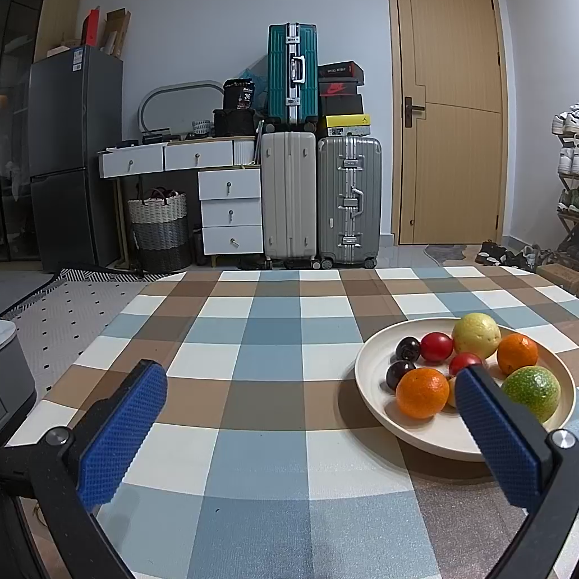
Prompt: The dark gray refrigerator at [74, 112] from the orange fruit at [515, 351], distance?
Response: distance from the dark gray refrigerator at [74, 112] to the orange fruit at [515, 351] is roughly 2225mm

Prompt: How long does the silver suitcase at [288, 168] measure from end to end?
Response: End to end, the silver suitcase at [288, 168] spans about 690mm.

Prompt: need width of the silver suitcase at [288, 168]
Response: In reality, the silver suitcase at [288, 168] is 290mm wide.

